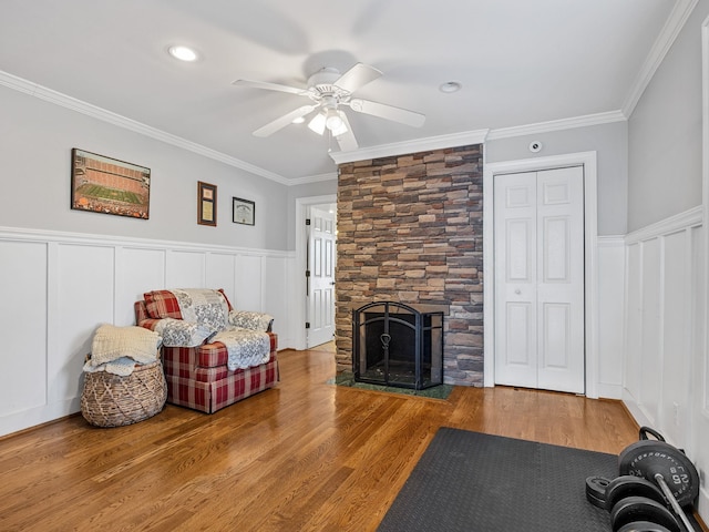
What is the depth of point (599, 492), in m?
1.772
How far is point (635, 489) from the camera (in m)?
1.635
